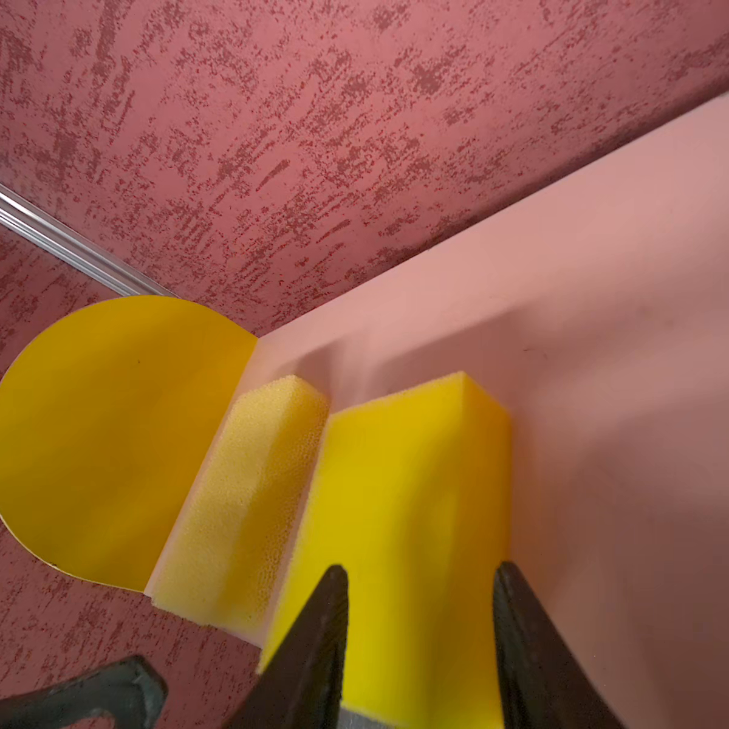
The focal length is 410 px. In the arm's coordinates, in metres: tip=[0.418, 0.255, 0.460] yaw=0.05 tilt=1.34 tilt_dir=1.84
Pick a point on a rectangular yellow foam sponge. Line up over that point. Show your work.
Rectangular yellow foam sponge: at (406, 514)
Spot straight below the gripper: (441, 600)
Gap right in the image ≈ -0.009 m
Gap up in the image ≈ 0.022 m
Image right, in the arm's axes = (cos(yaw), sin(yaw)) = (cos(0.05), sin(0.05)) = (0.999, 0.050)
Image up, in the arm's axes = (-sin(yaw), cos(yaw)) = (-0.050, 0.999)
Move = gap right · image right + gap up · image up = -0.009 · (0.999, 0.050) + 0.022 · (-0.050, 0.999) = (-0.010, 0.022) m
Goal = tip + move = (0.418, 0.255) + (-0.010, 0.022) = (0.408, 0.277) m
Length of the move = √((-0.010)² + 0.022²) = 0.024 m
Lined up before moving (within 0.02 m)? 0.024 ≥ 0.02, so no
